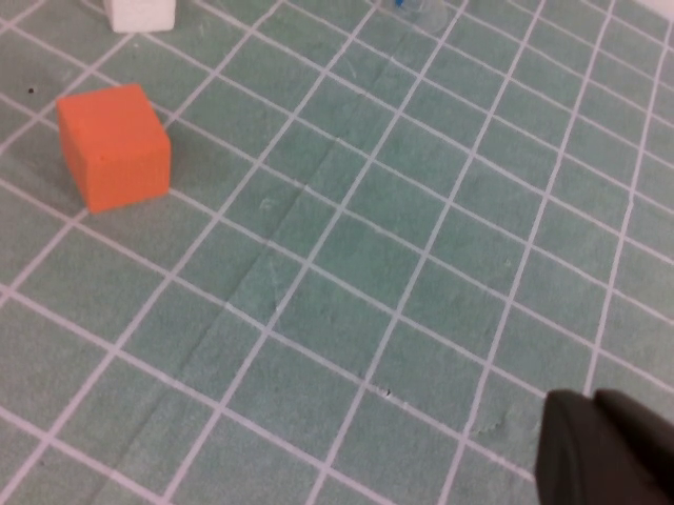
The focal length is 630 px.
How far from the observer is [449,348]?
0.984 ft

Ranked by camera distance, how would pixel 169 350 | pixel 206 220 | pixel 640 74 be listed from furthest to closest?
pixel 640 74
pixel 206 220
pixel 169 350

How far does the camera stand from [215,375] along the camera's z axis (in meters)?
0.264

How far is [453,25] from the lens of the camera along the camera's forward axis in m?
0.431

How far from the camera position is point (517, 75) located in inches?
16.60

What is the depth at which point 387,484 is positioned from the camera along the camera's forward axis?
260mm

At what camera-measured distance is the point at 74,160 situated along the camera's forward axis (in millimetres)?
276

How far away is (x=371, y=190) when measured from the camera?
0.337m

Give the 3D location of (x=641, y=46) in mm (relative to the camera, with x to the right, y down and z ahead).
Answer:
(233, -160, 478)

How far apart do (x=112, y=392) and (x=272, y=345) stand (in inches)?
2.65

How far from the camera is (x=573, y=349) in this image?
319mm

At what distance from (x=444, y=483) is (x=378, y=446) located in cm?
3.1

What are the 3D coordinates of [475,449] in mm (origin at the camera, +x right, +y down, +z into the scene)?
(63, 82, 277)

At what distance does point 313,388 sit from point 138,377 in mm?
72

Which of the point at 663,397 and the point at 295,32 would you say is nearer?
the point at 663,397

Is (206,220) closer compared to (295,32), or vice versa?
(206,220)

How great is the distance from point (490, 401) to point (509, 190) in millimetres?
131

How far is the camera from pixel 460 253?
332 mm

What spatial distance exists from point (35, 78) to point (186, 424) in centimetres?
19.1

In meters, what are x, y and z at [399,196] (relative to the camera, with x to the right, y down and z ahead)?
(0.038, -0.035, 0.340)

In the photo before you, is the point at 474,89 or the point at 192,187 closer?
the point at 192,187

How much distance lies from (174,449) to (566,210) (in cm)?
25.3

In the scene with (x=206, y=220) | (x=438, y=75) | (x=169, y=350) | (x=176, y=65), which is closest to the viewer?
(x=169, y=350)
